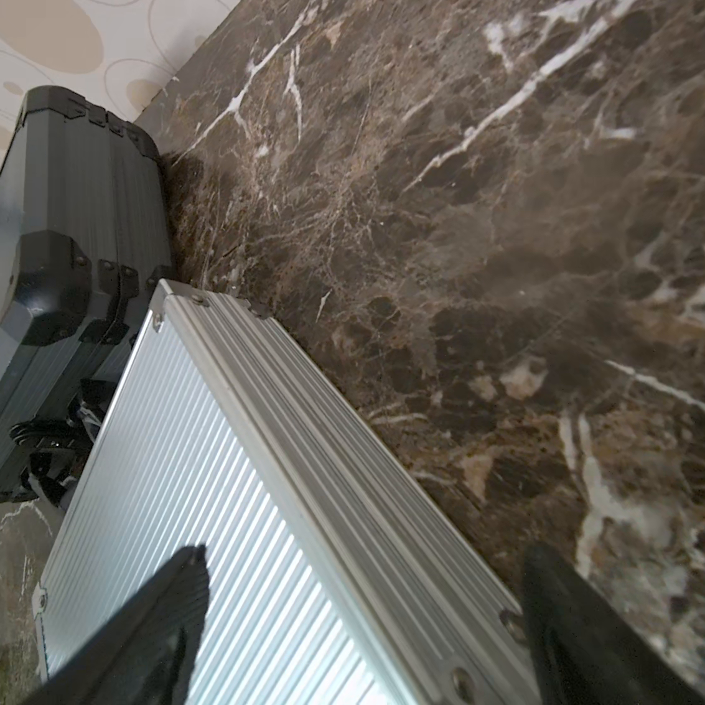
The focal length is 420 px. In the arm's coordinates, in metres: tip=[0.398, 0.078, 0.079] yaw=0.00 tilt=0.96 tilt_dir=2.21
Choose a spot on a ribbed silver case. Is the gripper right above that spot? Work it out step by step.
Ribbed silver case: at (358, 602)
Going straight down, the gripper lands at: (492, 526)
Gap right in the image ≈ -0.008 m
Gap up in the image ≈ -0.010 m
Image right, in the arm's axes = (cos(yaw), sin(yaw)) = (cos(0.00), sin(0.00)) = (1.000, 0.000)
Image up, in the arm's axes = (-sin(yaw), cos(yaw)) = (0.000, 1.000)
Move = gap right × image right + gap up × image up = -0.008 × (1.000, 0.000) + (-0.010) × (0.000, 1.000) = (-0.008, -0.010) m
New position = tip + move = (0.398, 0.078) + (-0.008, -0.010) = (0.390, 0.068) m
Distance to move = √((-0.008)² + (-0.010)²) = 0.013 m
Lined up (within 0.02 m)? 0.013 < 0.02, so yes
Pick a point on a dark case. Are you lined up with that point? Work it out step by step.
Dark case: at (68, 262)
Going straight down, the gripper lands at: (492, 526)
Gap right in the image ≈ -0.225 m
Gap up in the image ≈ 0.124 m
Image right, in the arm's axes = (cos(yaw), sin(yaw)) = (cos(0.00), sin(0.00)) = (1.000, 0.000)
Image up, in the arm's axes = (-sin(yaw), cos(yaw)) = (0.000, 1.000)
Move = gap right × image right + gap up × image up = -0.225 × (1.000, 0.000) + 0.124 × (0.000, 1.000) = (-0.225, 0.124) m
New position = tip + move = (0.398, 0.078) + (-0.225, 0.124) = (0.173, 0.202) m
Distance to move = √((-0.225)² + 0.124²) = 0.257 m
Lined up (within 0.02 m)? 0.257 ≥ 0.02, so no
